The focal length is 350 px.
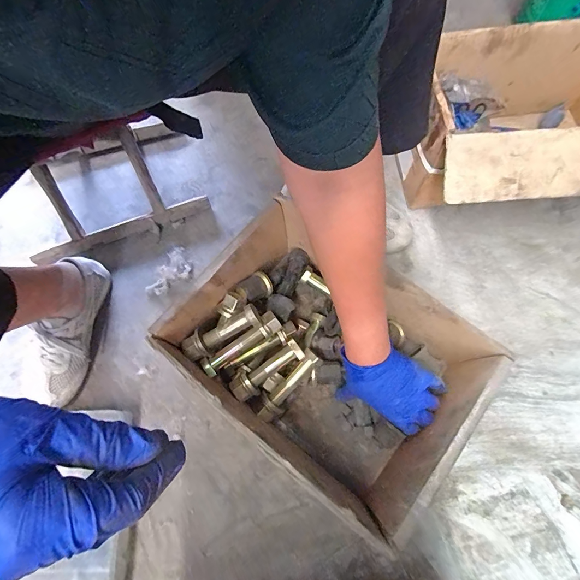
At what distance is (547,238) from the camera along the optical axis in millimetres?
664

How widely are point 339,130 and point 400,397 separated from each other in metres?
0.351

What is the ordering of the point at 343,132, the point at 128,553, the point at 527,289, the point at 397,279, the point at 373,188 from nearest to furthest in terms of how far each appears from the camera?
1. the point at 343,132
2. the point at 373,188
3. the point at 397,279
4. the point at 128,553
5. the point at 527,289

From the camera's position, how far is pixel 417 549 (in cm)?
50.7

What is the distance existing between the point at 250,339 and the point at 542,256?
559 mm

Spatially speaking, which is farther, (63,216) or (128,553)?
(63,216)

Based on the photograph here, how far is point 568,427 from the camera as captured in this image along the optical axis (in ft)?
1.828

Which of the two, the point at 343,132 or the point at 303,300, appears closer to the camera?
the point at 343,132

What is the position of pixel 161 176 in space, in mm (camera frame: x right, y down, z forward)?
(-261, -232, 716)

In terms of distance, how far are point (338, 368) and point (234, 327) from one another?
0.177m

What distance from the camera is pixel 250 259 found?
0.529 meters

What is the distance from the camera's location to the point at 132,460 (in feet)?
0.613

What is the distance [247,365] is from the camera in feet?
1.805

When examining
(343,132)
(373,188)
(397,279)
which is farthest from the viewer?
(397,279)

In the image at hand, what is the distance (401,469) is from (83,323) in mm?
521

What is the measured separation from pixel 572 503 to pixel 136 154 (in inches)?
35.16

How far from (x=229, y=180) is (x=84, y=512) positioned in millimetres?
648

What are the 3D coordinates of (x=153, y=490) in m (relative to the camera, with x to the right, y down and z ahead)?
(-0.074, 0.108, 0.189)

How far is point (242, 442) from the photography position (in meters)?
0.556

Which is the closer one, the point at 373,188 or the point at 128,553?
the point at 373,188

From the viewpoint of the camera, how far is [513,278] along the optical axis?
2.083ft

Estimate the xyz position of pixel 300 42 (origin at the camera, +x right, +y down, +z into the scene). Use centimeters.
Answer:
(0.6, -14.9, 21.2)

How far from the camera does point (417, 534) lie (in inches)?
20.27
